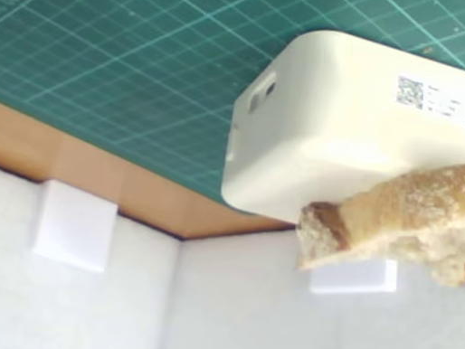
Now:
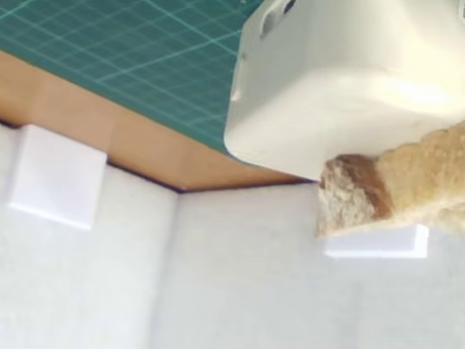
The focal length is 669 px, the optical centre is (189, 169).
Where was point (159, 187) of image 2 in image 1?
[164, 235]
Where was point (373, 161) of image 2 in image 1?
[336, 207]
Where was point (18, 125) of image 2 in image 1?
[41, 180]
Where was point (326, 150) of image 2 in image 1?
[301, 199]
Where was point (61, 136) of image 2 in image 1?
[79, 190]
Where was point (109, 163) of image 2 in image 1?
[119, 213]
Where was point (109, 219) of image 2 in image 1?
[119, 262]
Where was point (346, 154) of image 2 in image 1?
[316, 201]
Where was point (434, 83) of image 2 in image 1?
[375, 149]
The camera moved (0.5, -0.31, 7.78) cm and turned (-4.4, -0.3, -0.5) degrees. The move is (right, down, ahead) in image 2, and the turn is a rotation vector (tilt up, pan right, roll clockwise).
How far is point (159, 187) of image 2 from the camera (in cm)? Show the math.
Match in image 1: (164, 235)
Lens distortion: small
Corrected for the turn = (164, 235) rotated by (4.4, 0.3, 0.5) degrees = (167, 183)
Shift in x = 167 - 159 = 8 px, too small to triangulate
Depth by eye ≈ 64.2 cm
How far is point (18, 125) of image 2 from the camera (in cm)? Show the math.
Match in image 1: (41, 180)
Lens distortion: small
Corrected for the turn = (41, 180) rotated by (4.4, 0.3, 0.5) degrees = (45, 127)
Shift in x = 45 - 18 = 27 px
Pixels from centre = 45 - 189 = -144 px
Depth = (focal length · move right - pixels from centre · move ahead) / shift = (669 · 0.5 - (-144) · 7.78) / 27 = (334.5 - (-1120.32)) / 27 = 1454.82 / 27 = 53.9 cm
